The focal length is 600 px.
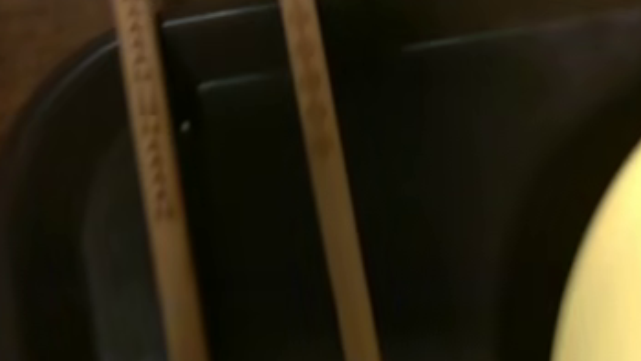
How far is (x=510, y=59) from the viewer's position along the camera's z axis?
14.7 centimetres

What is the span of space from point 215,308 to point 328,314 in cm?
2.6

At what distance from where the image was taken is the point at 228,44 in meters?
0.150

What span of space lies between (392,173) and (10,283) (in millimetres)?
91

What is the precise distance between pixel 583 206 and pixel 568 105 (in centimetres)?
2.6

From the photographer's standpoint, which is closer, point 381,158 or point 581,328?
point 581,328

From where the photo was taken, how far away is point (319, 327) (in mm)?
140

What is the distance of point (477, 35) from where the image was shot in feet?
0.488

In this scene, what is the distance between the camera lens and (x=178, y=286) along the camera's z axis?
13.1 centimetres

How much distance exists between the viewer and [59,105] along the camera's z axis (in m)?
0.150

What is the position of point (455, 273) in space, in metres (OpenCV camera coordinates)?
(0.032, 0.022, 0.139)

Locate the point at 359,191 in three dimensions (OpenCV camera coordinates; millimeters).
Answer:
(10, 3, 145)

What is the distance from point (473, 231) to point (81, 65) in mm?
100

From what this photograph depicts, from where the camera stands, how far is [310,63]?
0.451ft

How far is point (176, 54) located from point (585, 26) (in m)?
0.102

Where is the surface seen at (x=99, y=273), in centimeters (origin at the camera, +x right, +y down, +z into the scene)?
(-5.1, 2.2, 14.6)

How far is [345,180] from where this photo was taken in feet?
0.442

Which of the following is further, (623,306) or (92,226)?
(92,226)

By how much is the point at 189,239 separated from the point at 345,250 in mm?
34

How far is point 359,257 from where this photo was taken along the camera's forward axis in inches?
5.27
